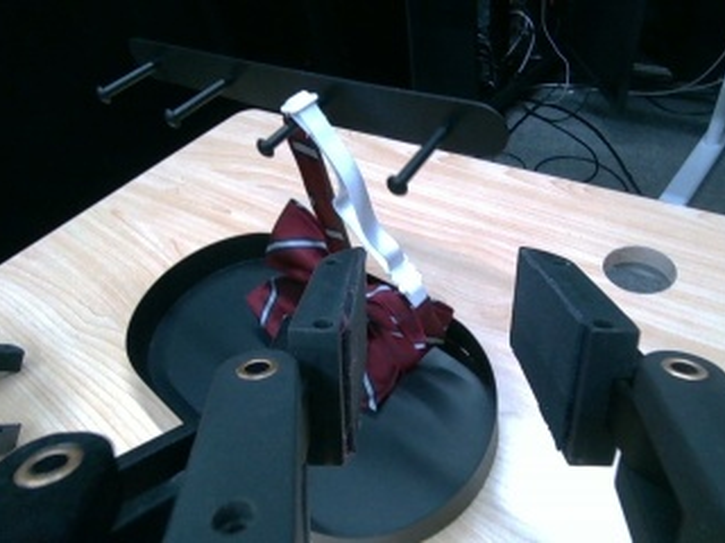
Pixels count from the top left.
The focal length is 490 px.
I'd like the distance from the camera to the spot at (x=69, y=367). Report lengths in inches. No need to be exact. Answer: The depth is 16in.
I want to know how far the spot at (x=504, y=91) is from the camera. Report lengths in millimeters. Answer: The depth is 1684mm.
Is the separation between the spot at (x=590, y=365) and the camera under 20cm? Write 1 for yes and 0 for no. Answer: 1
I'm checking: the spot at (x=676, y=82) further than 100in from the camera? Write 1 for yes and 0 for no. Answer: 0
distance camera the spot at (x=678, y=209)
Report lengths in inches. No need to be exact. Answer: I'd say 15in.
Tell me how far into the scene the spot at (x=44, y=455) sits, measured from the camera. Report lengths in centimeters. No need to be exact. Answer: Looks like 6cm.
